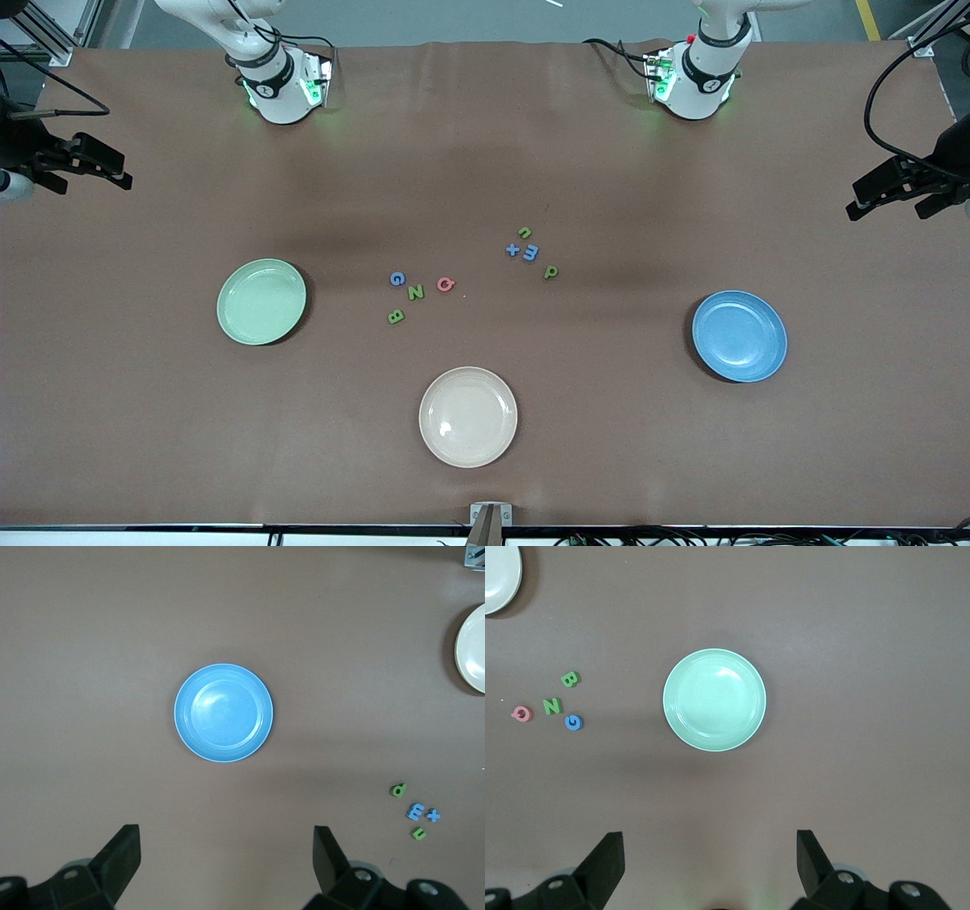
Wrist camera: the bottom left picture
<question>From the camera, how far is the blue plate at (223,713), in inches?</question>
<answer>around 24 inches</answer>
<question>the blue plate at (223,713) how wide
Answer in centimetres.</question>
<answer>around 20 centimetres</answer>
